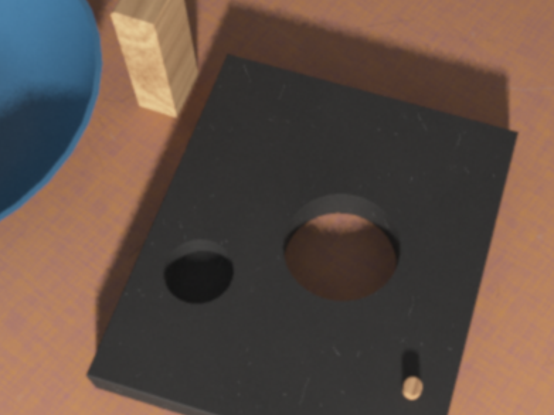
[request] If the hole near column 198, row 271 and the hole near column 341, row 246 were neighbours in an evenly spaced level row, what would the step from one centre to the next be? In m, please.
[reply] 0.063
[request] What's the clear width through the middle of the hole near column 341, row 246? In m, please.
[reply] 0.052
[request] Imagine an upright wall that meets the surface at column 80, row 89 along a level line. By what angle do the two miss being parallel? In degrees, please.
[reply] 42
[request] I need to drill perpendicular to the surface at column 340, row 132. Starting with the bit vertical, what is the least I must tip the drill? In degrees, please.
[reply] 0
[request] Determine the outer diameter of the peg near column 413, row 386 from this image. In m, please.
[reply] 0.007
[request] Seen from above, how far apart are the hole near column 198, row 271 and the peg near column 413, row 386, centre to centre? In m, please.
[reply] 0.103
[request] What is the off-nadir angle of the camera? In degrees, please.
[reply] 27
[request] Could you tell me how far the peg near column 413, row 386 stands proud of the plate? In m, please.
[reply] 0.006
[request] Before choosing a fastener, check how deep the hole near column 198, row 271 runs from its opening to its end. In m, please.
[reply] 0.011
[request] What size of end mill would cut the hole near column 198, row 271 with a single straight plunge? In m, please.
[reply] 0.030
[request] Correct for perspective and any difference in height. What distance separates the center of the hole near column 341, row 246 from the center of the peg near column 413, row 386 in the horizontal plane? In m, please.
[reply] 0.070
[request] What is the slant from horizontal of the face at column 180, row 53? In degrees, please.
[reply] 90
